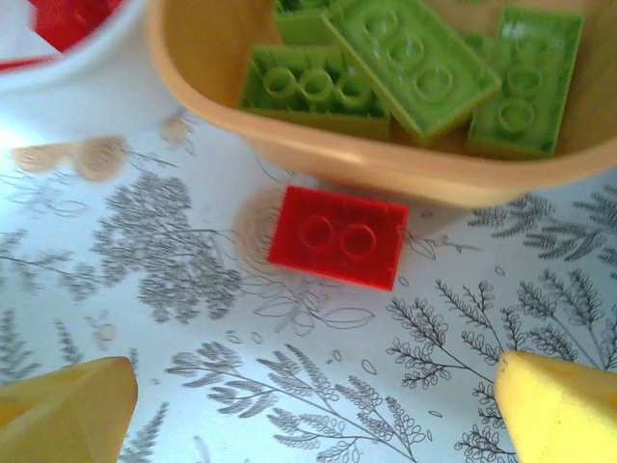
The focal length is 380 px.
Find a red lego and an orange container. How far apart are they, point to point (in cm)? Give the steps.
Red lego: at (339, 236), depth ≈ 14.1 cm
Orange container: at (202, 39), depth ≈ 14.1 cm
Offset in the image plane ≈ 9.1 cm
Depth offset = 14.1 − 14.1 = 0.0 cm
Distance = √(offset in the image plane² + depth offset²) = √(9.1² + 0.0²) = 9.1 cm
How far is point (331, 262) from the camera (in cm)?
13.9
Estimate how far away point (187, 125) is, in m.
0.191
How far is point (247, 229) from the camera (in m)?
0.172
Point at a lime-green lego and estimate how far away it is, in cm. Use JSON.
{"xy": [305, 86], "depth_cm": 15.7}
